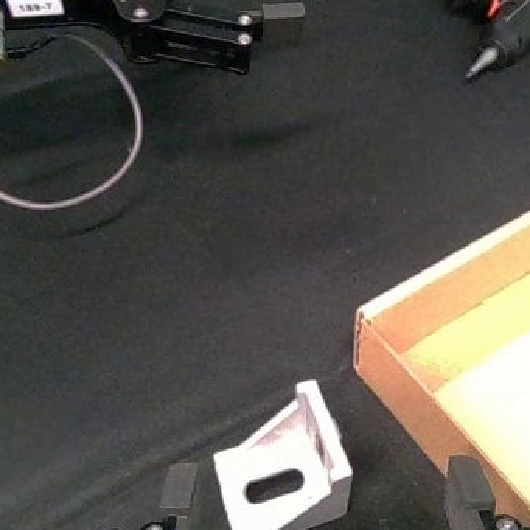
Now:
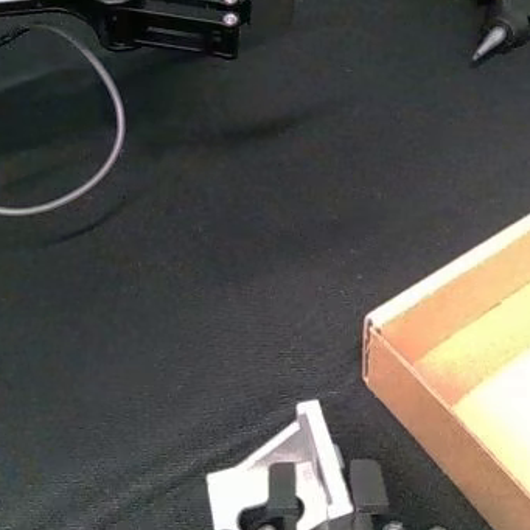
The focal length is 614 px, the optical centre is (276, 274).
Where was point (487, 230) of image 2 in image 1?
[472, 236]
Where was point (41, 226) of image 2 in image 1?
[60, 219]
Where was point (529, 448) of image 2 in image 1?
[501, 432]
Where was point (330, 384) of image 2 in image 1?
[323, 371]
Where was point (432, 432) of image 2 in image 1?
[414, 414]
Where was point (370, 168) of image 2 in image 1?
[367, 176]
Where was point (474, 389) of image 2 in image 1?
[455, 378]
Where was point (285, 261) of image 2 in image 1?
[286, 259]
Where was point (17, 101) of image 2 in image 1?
[39, 102]
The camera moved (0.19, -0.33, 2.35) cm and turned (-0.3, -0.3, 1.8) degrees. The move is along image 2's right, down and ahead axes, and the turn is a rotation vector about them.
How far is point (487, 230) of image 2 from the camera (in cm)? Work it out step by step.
Same point in image 1: (472, 236)
Lens distortion: small
Corrected for the turn = (472, 236) rotated by (0.3, 0.3, -1.8) degrees = (474, 227)
Disparity in x = 474 - 487 = -13 px
Pixels from centre = 474 - 276 = 198 px
Depth = (focal length * move right - pixels from centre * move ahead) / disparity = (614 * 0.19 - 198 * 2.35) / (-13) = (116.66 - 465.3) / (-13) = -348.64 / (-13) = 26.8 cm
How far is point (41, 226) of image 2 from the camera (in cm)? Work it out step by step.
Same point in image 1: (60, 219)
Lens distortion: small
Corrected for the turn = (60, 219) rotated by (0.3, 0.3, -1.8) degrees = (62, 223)
Disparity in x = 62 - 41 = 21 px
Pixels from centre = 62 - 276 = -214 px
Depth = (focal length * move right - pixels from centre * move ahead) / disparity = (614 * 0.19 - (-214) * 2.35) / 21 = (116.66 - (-502.9)) / 21 = 619.56 / 21 = 29.5 cm
